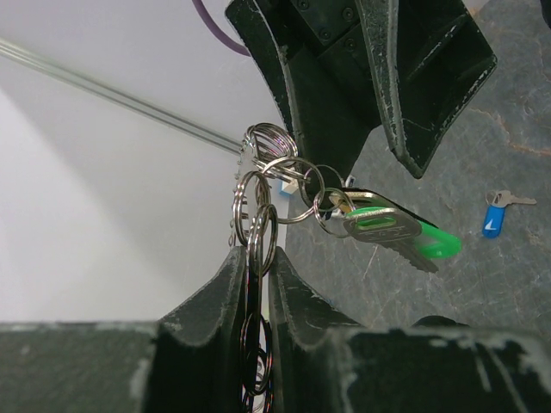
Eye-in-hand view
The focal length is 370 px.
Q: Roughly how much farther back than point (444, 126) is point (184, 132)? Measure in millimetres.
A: 858 millimeters
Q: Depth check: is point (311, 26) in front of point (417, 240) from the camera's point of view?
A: no
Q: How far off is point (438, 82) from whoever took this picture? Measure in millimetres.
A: 158 millimeters
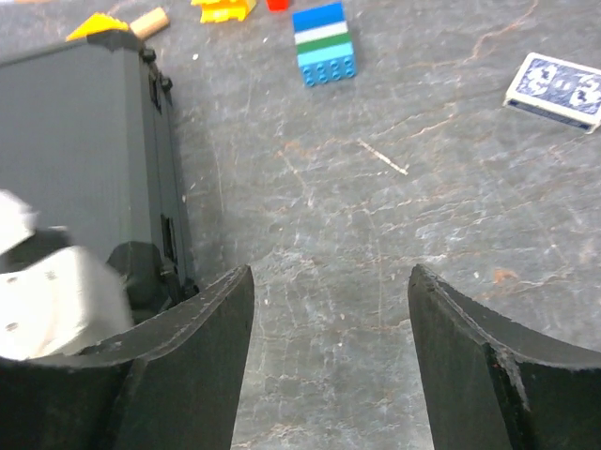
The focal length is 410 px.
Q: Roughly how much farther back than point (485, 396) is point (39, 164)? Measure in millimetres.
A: 309 millimeters
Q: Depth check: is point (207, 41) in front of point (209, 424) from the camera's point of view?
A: no
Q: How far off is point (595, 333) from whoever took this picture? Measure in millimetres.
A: 300 millimeters
